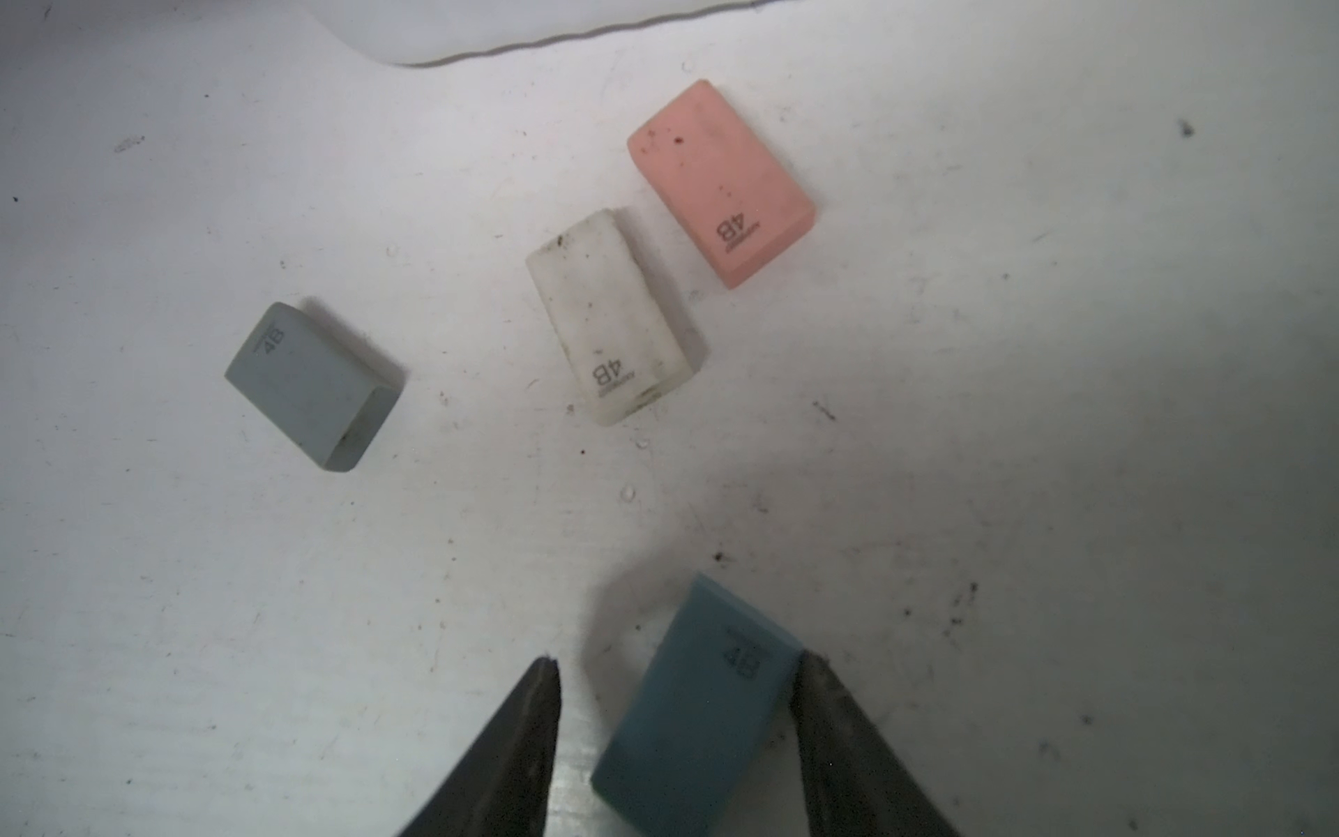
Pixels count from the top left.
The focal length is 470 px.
Operator: To shove the dark grey eraser at pixel <295, 373> toward the middle of the image, which side of it do you press on, left or right?
Robot: Left.
Operator: Starting above the dark grey eraser at pixel <295, 373>, does the gripper need to move right in the image to reach the white eraser at pixel <625, 356>?
Robot: Yes.
